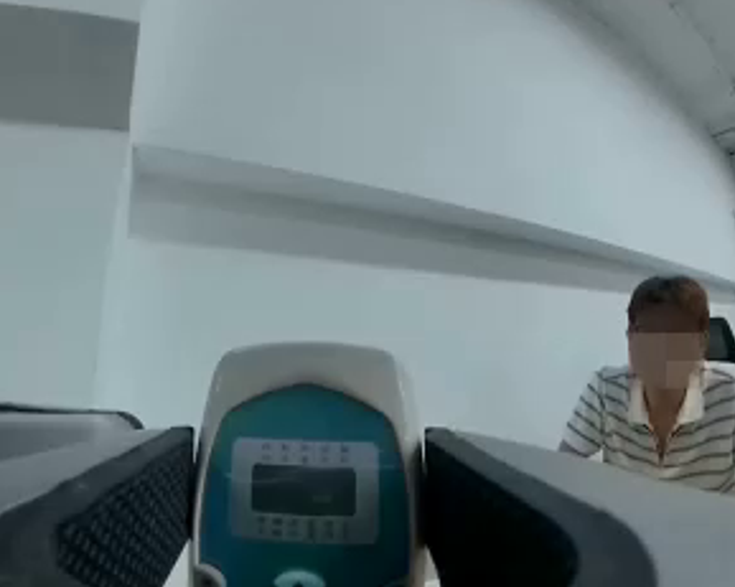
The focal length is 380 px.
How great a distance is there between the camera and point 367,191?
0.926 metres

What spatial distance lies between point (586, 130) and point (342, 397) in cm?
186.0

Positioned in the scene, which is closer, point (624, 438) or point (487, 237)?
point (624, 438)

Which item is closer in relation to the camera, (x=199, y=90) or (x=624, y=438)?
(x=199, y=90)

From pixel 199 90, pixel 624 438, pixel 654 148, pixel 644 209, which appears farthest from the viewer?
pixel 654 148

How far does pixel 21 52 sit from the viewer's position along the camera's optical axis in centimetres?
41.5

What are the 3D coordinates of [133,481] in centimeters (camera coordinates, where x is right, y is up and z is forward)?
(-4.5, -3.9, 6.5)

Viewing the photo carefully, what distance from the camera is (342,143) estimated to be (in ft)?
2.818

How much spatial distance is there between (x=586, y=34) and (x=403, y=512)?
261.4 centimetres

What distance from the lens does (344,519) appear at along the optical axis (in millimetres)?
84

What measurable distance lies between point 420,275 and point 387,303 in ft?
0.480

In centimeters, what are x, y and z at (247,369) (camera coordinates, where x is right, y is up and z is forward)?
(-3.0, -2.0, 9.6)

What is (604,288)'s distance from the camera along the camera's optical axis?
1676 mm

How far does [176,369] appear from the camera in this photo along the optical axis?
0.767 metres

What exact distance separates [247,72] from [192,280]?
1.637 feet

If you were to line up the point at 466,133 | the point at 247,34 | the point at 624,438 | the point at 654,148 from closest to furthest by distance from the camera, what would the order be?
the point at 247,34 < the point at 624,438 < the point at 466,133 < the point at 654,148

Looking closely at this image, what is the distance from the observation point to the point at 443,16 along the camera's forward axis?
1.152m

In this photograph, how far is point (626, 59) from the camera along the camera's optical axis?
209.7cm

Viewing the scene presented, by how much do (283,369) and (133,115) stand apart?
0.738 metres

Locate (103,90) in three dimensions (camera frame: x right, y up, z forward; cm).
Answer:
(-46.1, 35.5, 52.1)

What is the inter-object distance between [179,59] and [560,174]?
1.294m

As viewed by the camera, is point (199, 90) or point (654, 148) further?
point (654, 148)

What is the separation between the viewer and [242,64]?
0.752 m
